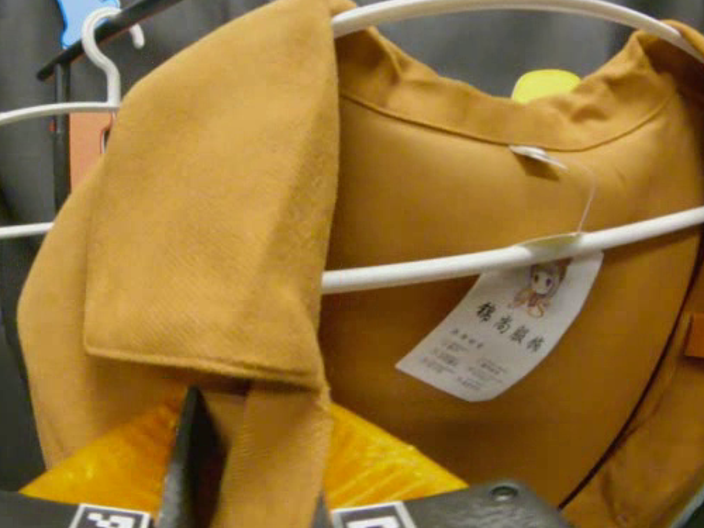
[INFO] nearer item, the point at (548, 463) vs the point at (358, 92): The point at (358, 92).
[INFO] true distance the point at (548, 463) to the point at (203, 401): 6.4 inches.
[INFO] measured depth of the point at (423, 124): 5.5 inches.
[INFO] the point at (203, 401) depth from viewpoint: 4.5 inches.
